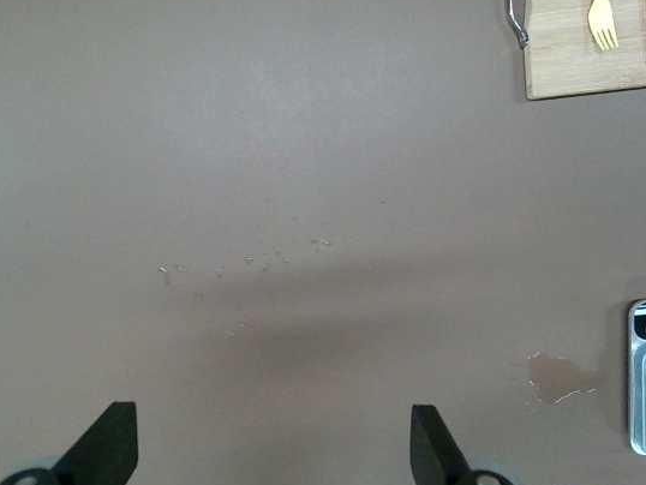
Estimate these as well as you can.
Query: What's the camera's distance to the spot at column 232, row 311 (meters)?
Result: 0.580m.
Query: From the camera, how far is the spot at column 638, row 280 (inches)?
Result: Somewhere near 23.1in.
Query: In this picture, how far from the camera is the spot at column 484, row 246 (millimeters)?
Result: That's 577mm.
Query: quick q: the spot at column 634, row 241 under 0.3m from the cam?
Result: No.
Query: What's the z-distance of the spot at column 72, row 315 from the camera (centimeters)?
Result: About 57.5cm.
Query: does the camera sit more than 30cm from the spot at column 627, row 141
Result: Yes.
